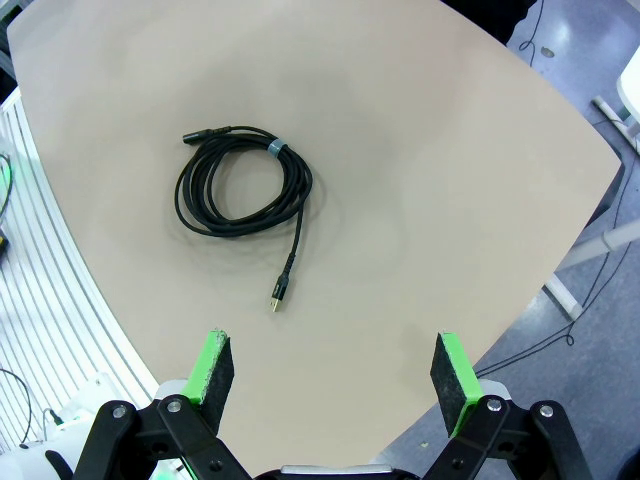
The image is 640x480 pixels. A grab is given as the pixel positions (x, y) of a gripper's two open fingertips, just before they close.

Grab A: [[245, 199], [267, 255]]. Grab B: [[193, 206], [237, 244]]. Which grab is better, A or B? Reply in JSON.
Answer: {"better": "A", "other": "too_narrow"}

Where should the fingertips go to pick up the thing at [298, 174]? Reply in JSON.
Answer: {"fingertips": [[195, 246], [230, 209]]}

